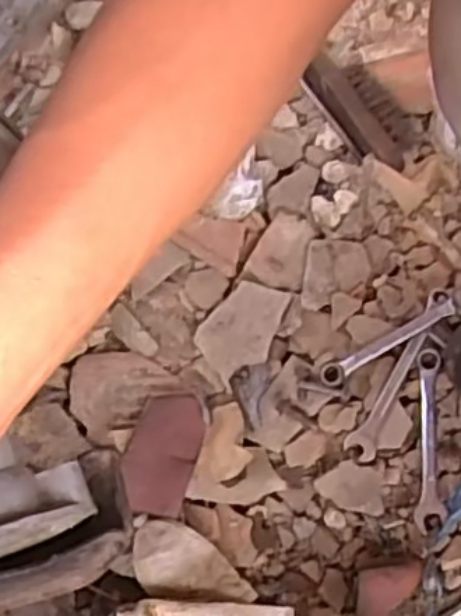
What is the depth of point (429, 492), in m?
0.634
